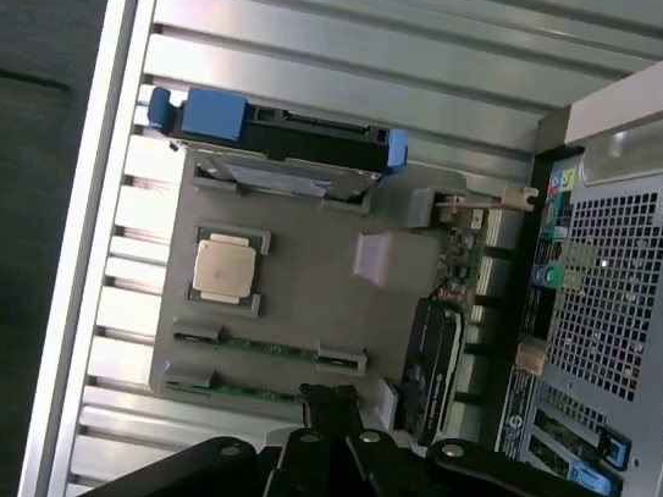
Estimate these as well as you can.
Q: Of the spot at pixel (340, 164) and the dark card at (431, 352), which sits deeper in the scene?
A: The farther one is the dark card at (431, 352).
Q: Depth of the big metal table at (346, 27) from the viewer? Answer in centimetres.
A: Roughly 37.9 centimetres.
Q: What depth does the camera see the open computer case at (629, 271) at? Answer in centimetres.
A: Roughly 27.1 centimetres.
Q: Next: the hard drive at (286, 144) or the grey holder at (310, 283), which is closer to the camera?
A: The hard drive sits closer.
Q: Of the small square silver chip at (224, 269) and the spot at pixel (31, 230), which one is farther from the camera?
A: Probably the spot at pixel (31, 230).
